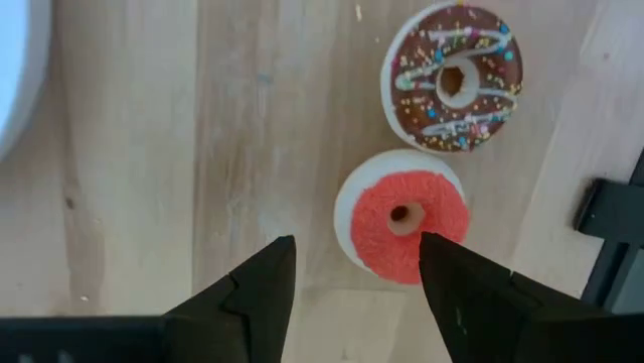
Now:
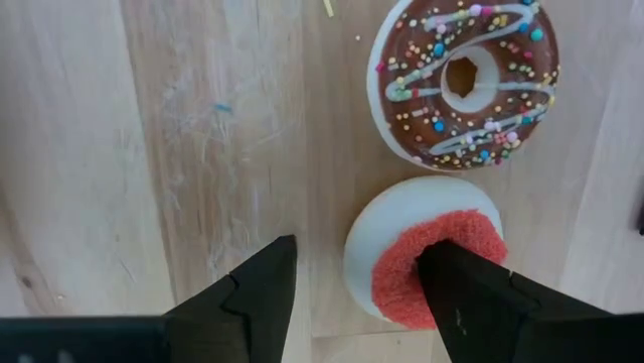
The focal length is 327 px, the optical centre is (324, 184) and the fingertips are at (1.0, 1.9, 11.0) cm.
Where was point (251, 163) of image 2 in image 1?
[278, 127]
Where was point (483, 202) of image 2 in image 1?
[455, 180]
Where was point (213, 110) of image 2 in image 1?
[256, 79]
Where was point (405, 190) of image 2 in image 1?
[397, 160]
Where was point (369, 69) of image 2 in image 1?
[385, 62]
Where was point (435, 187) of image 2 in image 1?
[419, 161]
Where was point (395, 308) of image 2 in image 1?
[377, 260]
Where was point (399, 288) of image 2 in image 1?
[381, 244]
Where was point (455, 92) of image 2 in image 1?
[446, 90]
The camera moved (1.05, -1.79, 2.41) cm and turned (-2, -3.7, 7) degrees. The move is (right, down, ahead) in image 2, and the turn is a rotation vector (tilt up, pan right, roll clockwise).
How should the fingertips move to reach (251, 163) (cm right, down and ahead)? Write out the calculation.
Match in image 1: (278, 127)
Lens distortion: small
With the camera's turn undone = (278, 127) rotated by (2, 3.7, -7) degrees = (292, 120)
Disparity in y = 120 - 163 = -43 px
Pixels from centre = 120 - 184 = -64 px
Depth = (focal length * move down - pixels from centre * move ahead) / disparity = (327 * (-1.79) - (-64) * 2.41) / (-43) = (-585.33 - (-154.24)) / (-43) = -431.09 / (-43) = 10.0 cm
Right of the camera = (x - centre x) * depth / focal length = (251 - 324) * 10.0 / 327 = -2.2 cm
Down from the camera = (y - centre y) * depth / focal length = (163 - 184) * 10.0 / 327 = -0.6 cm
From the fingertips = (right, down, depth) - fingertips = (-2.2, -0.6, 10.0) - (1.0, 1.9, 11.0) = (-3.2, -2.5, -1.0) cm
Between the fingers? no
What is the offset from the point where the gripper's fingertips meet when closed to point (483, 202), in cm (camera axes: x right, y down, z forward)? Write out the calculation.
Match in image 1: (455, 180)
Lens distortion: small
With the camera's turn undone = (455, 180) rotated by (2, 3.7, -7) degrees = (478, 151)
Disparity in y = 151 - 202 = -51 px
Pixels from centre = 151 - 184 = -33 px
Depth = (focal length * move down - pixels from centre * move ahead) / disparity = (327 * (-1.79) - (-33) * 2.41) / (-51) = (-585.33 - (-79.53)) / (-51) = -505.8 / (-51) = 9.9 cm
Right of the camera = (x - centre x) * depth / focal length = (483 - 324) * 9.9 / 327 = 4.8 cm
Down from the camera = (y - centre y) * depth / focal length = (202 - 184) * 9.9 / 327 = 0.5 cm
From the fingertips = (right, down, depth) - fingertips = (4.8, 0.5, 9.9) - (1.0, 1.9, 11.0) = (3.8, -1.4, -1.1) cm
Between the fingers? maybe
